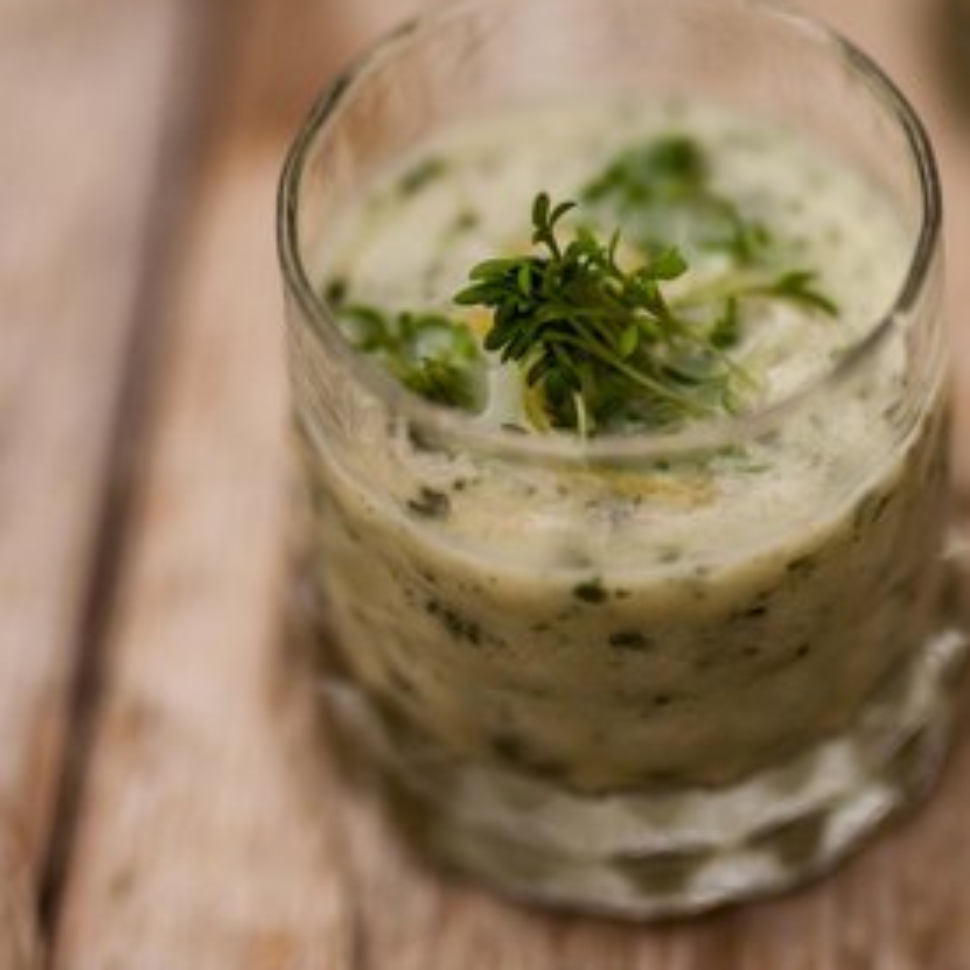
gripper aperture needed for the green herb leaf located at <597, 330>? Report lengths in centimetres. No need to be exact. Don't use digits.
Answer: Three centimetres
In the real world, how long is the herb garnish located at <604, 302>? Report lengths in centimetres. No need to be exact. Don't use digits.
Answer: Five centimetres
